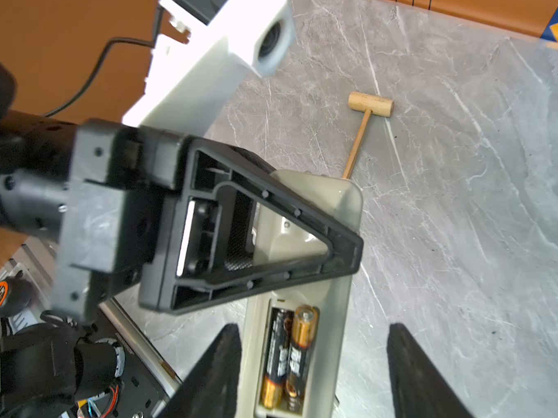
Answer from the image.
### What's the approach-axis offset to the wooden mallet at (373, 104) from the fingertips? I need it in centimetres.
39.5

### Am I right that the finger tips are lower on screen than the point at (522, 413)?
no

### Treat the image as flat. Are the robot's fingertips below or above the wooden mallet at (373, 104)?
below

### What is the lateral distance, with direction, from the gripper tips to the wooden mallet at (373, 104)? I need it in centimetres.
9.5 right

